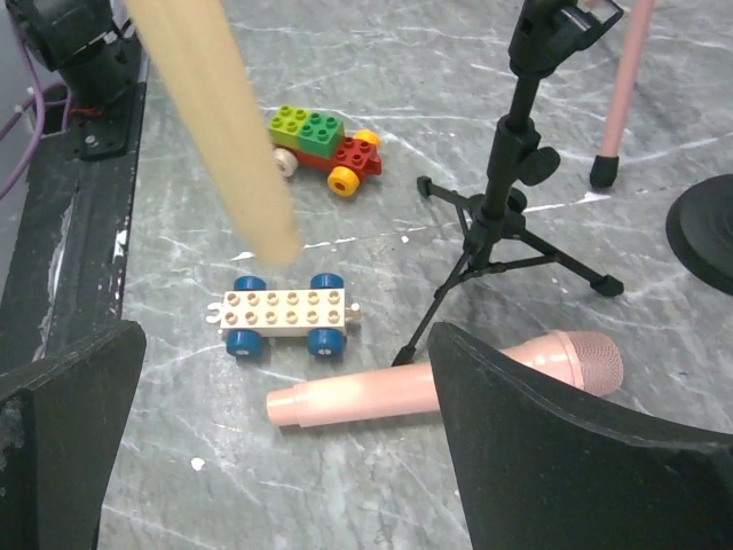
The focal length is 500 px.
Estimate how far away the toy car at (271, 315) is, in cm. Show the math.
True size: about 11.3 cm
Edges: (214, 315), (359, 315)
Size in pixels = 359 - 214 = 145 px
Distance = focal length * true size / size in pixels = 500 * 11.3 / 145 = 39.0 cm
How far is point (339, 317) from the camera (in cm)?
37.0
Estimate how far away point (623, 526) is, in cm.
6.1
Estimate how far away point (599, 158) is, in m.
0.410
